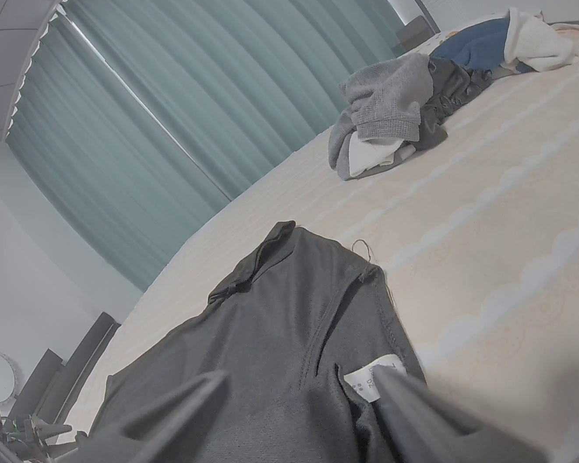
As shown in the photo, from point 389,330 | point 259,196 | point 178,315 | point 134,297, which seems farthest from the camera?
point 134,297

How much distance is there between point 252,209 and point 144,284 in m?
2.423

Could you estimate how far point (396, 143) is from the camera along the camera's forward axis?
26.4 centimetres

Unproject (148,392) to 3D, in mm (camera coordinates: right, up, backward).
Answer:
(-196, -215, -234)

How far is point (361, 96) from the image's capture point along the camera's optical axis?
0.319 metres

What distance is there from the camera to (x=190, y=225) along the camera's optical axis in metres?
1.979

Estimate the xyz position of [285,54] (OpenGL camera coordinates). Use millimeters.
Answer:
(-31, 1162, -1293)

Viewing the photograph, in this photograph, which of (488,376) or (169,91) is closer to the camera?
(488,376)

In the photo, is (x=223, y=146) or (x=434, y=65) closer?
(x=434, y=65)

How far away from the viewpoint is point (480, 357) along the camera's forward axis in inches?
3.05

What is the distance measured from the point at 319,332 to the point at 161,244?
2.349m

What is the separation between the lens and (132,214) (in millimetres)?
1951

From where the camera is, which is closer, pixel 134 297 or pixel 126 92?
pixel 126 92

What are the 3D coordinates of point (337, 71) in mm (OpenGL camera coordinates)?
(309, 1065, -1331)

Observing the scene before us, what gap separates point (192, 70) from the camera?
4.407 feet

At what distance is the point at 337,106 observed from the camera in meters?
1.437

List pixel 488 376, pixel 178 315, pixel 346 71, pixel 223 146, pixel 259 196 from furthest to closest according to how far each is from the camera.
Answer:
pixel 223 146 > pixel 346 71 > pixel 259 196 > pixel 178 315 > pixel 488 376

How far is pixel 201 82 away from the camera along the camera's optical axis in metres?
1.386

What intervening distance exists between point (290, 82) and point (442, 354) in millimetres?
1665

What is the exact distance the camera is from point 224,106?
57.80 inches

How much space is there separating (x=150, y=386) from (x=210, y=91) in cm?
170.9

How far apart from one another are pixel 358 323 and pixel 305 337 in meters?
0.043

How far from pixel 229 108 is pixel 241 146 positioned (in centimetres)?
27.7
